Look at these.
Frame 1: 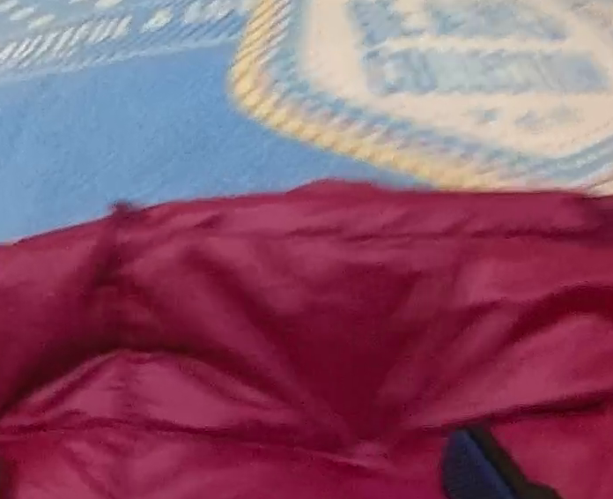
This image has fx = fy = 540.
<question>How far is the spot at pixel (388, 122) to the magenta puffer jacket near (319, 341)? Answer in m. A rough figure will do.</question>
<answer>0.19 m.</answer>
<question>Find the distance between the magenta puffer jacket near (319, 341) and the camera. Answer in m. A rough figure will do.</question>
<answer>0.12 m.</answer>
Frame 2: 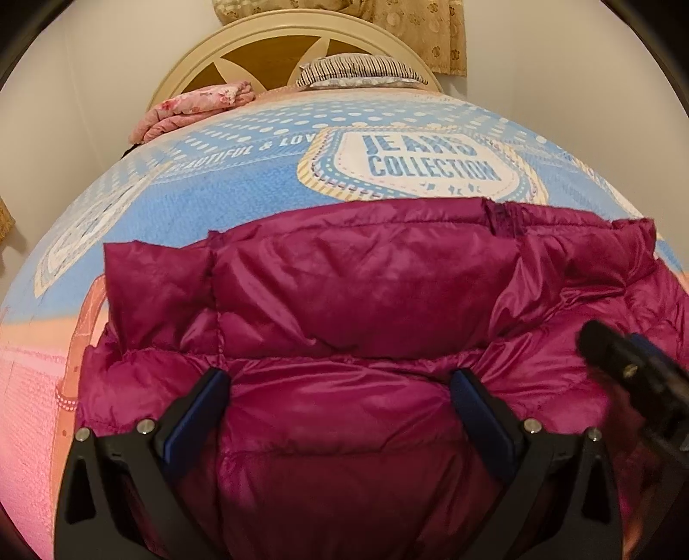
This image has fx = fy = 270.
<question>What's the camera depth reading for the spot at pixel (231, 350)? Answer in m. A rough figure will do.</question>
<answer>0.11 m.</answer>
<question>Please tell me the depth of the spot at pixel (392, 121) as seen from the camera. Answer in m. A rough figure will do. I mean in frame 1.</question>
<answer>0.28 m.</answer>
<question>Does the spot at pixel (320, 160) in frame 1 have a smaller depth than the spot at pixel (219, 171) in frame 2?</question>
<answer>Yes.</answer>
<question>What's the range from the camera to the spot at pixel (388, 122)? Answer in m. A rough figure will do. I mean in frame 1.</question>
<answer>0.28 m.</answer>
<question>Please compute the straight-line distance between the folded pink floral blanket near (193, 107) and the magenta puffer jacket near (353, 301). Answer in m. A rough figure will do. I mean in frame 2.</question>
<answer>1.18 m.</answer>
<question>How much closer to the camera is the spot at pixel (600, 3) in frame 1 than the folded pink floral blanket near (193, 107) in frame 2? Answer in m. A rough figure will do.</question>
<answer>0.35 m.</answer>
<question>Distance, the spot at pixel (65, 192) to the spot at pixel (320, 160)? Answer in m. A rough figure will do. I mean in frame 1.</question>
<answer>0.13 m.</answer>
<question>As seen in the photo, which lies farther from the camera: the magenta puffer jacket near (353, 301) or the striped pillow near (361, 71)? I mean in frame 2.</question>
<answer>The striped pillow.</answer>
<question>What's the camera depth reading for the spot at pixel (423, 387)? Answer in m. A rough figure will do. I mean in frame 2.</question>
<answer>0.10 m.</answer>
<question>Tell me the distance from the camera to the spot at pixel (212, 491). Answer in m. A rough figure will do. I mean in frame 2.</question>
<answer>0.07 m.</answer>
